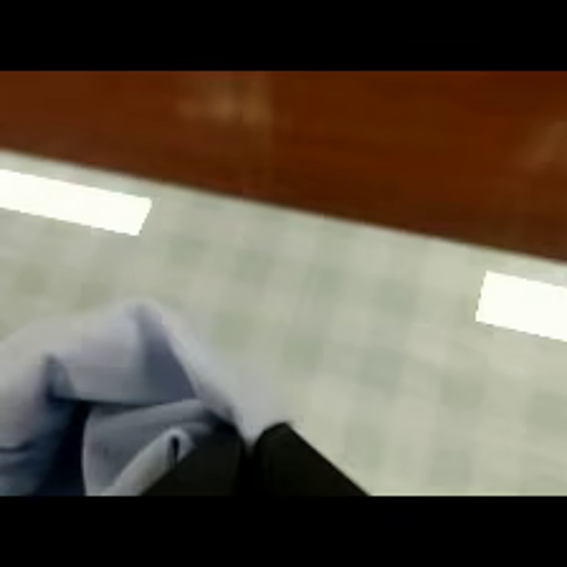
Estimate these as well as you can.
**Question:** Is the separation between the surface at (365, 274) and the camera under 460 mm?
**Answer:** no

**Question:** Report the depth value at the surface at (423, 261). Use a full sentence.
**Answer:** The distance from the camera to the surface at (423, 261) comes out to 634 mm.

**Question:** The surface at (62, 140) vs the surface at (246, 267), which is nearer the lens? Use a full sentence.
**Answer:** When the surface at (62, 140) and the surface at (246, 267) are compared by distance to the camera, the closer is the surface at (246, 267).

